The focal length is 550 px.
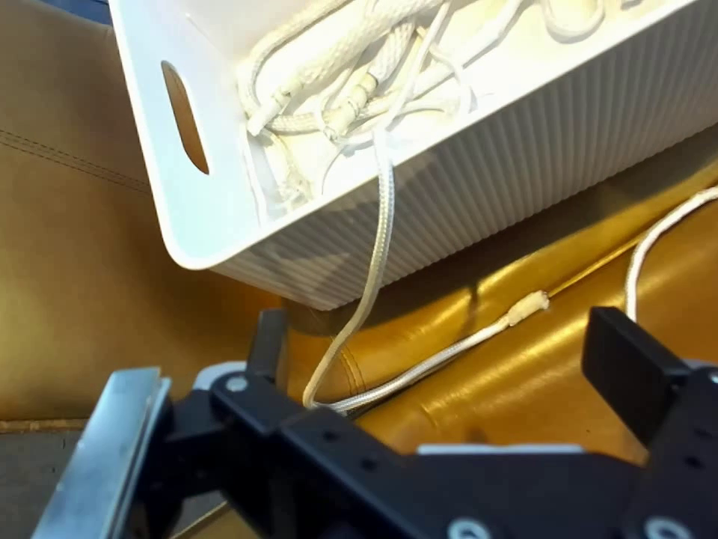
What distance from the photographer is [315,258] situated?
0.306 metres

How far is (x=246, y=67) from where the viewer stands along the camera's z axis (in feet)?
1.647

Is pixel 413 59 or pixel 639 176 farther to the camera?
pixel 413 59

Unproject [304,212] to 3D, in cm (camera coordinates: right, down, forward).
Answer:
(-2.5, -2.6, 25.5)

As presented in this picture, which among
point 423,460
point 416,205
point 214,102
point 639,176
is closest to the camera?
point 423,460

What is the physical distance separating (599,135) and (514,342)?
6.04 inches

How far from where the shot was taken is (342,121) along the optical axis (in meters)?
0.441

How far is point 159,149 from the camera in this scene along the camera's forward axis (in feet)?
0.987

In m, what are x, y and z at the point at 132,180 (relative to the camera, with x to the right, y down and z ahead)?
(-0.156, -0.061, 0.372)

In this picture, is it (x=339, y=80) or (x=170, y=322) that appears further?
(x=339, y=80)

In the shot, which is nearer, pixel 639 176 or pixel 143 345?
pixel 143 345

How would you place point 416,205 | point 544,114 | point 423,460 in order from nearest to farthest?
point 423,460 < point 544,114 < point 416,205

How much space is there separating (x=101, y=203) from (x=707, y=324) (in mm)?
384

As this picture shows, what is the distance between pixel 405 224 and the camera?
1.015 ft

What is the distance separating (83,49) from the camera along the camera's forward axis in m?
0.430

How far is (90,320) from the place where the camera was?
25.2cm

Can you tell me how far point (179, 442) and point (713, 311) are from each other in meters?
0.355

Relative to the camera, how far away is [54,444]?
0.457 meters

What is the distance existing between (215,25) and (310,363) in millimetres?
309

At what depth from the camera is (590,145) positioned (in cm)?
30.5

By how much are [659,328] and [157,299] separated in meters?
0.311

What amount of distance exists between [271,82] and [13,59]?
0.205 metres

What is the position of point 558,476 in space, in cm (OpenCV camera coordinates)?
(3.2, 3.4, 9.1)
